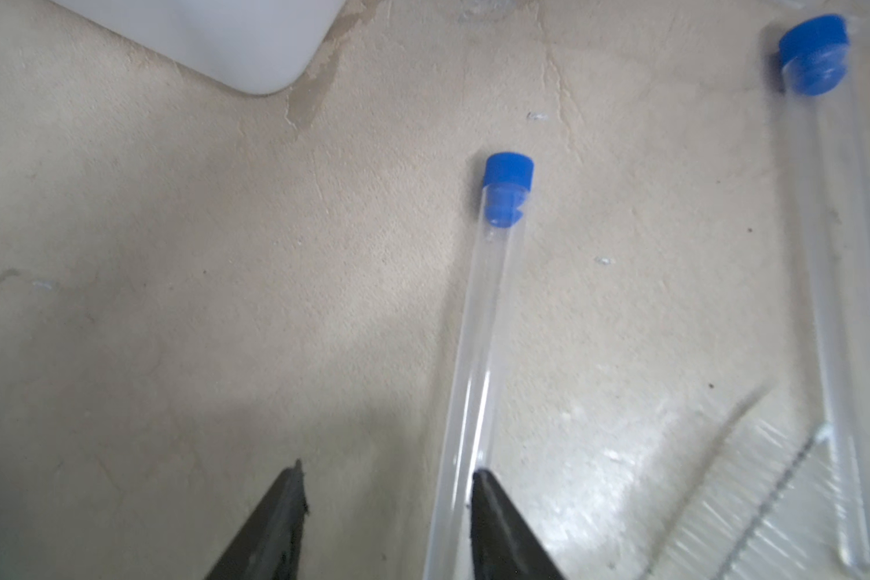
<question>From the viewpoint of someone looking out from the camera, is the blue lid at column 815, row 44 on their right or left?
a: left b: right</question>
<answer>b</answer>
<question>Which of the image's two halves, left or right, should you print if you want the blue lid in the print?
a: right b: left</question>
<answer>a</answer>
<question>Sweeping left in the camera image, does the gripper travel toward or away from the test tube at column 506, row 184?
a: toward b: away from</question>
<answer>b</answer>
